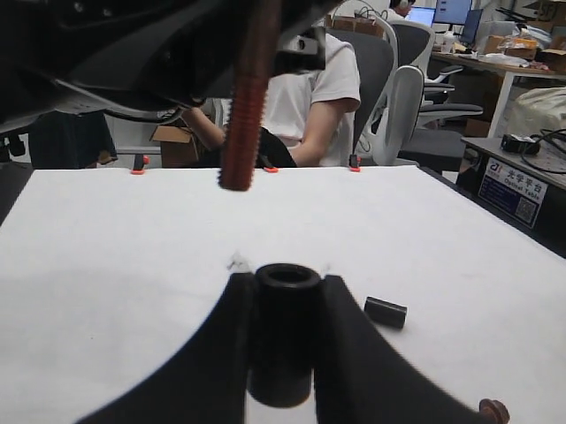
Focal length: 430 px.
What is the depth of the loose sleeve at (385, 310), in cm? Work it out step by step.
Real size ~ 2.0 cm
Edge pixels: (381, 324), (388, 301)
Apparent size = sqrt((388 - 381)**2 + (324 - 301)**2) = 24 px
Depth = focal length * real size / apparent size = 430 * 2.0 / 24 = 35.8 cm
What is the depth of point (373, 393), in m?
0.07
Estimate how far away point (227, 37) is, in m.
0.14
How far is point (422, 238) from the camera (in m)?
0.51
